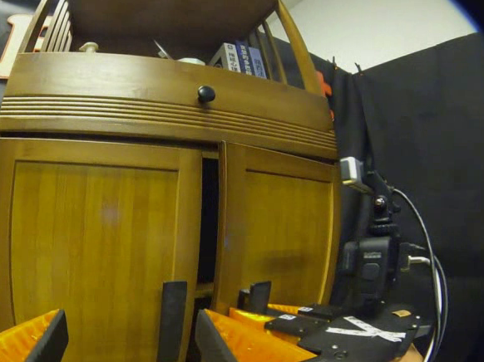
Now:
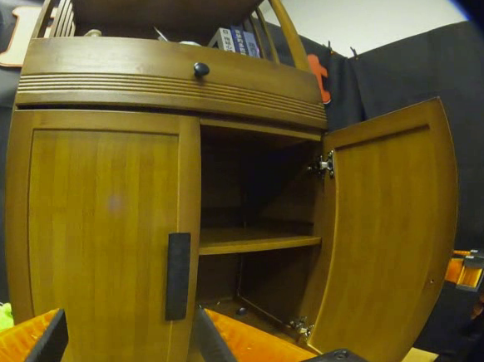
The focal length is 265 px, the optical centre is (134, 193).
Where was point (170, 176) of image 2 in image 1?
[167, 216]
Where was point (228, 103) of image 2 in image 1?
[233, 133]
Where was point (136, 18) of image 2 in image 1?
[137, 29]
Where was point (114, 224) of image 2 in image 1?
[103, 268]
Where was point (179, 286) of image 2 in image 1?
[171, 334]
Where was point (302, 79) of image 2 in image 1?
[312, 103]
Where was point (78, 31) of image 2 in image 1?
[74, 43]
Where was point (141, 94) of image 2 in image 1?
[137, 122]
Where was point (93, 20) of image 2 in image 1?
[91, 30]
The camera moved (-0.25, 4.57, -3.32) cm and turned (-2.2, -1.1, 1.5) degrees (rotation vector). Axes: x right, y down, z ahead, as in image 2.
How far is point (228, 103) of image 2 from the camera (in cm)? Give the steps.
Same point in image 1: (233, 133)
Lens distortion: too large to triangulate
Depth by eye ~ 37.4 cm
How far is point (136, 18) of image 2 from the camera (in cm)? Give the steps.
Same point in image 1: (137, 29)
Lens distortion: too large to triangulate
Depth by eye ~ 70.8 cm
